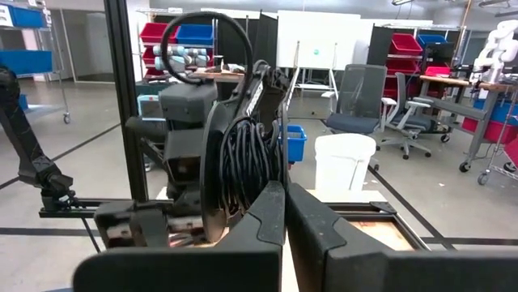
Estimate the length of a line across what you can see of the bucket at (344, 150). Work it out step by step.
True size ≈ 37.5 cm
Opposite edges: (316, 163), (368, 163)
Size in pixels = 368 − 316 = 52 px
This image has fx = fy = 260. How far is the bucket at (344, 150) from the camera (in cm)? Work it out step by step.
Depth = focal length × true size ÷ size in pixels = 260 × 37.5 ÷ 52 = 187.5 cm
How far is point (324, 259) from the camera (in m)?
0.061
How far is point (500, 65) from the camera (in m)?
2.662
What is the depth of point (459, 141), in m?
4.041
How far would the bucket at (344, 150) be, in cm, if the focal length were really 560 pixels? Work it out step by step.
Depth = focal length × true size ÷ size in pixels = 560 × 37.5 ÷ 52 = 403.8 cm
